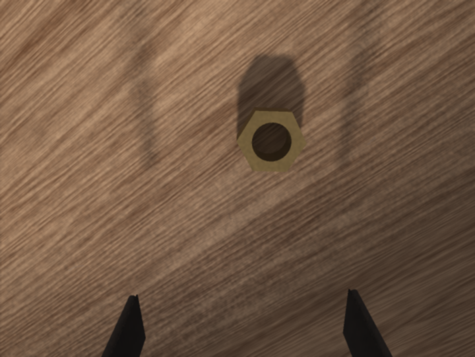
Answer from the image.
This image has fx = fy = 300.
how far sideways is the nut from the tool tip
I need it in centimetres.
right by 1.6 centimetres
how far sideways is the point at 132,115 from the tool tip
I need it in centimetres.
left by 5.0 centimetres
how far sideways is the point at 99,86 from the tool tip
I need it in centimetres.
left by 6.3 centimetres
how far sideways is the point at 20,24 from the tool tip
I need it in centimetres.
left by 9.2 centimetres
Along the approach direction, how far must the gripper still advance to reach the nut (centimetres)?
3.2 centimetres
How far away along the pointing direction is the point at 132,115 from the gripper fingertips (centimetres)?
4.2 centimetres
